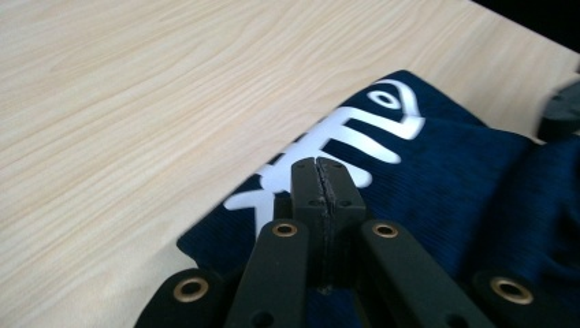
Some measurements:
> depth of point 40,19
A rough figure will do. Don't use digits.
twenty-six centimetres
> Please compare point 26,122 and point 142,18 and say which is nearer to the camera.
point 26,122
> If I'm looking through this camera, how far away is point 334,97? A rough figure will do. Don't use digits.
twenty-five centimetres
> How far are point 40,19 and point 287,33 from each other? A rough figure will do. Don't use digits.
twenty-two centimetres
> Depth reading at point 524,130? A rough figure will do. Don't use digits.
twenty-six centimetres
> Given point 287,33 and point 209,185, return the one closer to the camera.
point 209,185
